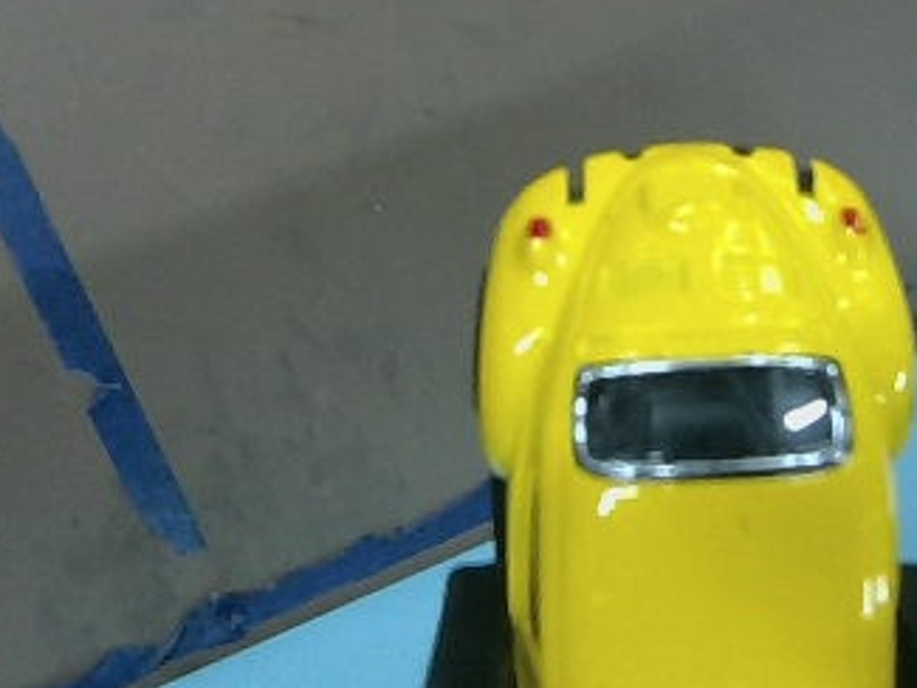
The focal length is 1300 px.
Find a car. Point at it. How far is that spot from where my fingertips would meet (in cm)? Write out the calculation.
Where the fingertips would meet: pixel (697, 650), depth ≈ 16.0 cm
Car: pixel (695, 387), depth ≈ 13.0 cm
Ahead = object depth - fingertip depth = 13.0 - 16.0 = -3.0 cm
Right of the fingertips ≈ -0.2 cm
Down from the fingertips ≈ -3.7 cm
Distance = √(ahead² + right² + down²) = √((-3.0)² + (-0.2)² + (-3.7)²) = 4.8 cm
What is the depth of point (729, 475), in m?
0.129
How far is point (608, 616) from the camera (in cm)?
12.9
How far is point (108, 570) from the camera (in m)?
0.277
